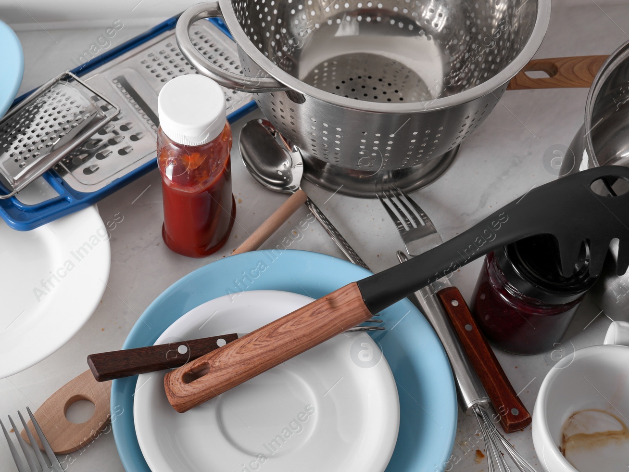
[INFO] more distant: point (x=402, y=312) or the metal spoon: metal spoon
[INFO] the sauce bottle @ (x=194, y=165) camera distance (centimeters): 55.6
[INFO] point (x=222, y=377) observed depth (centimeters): 51.1
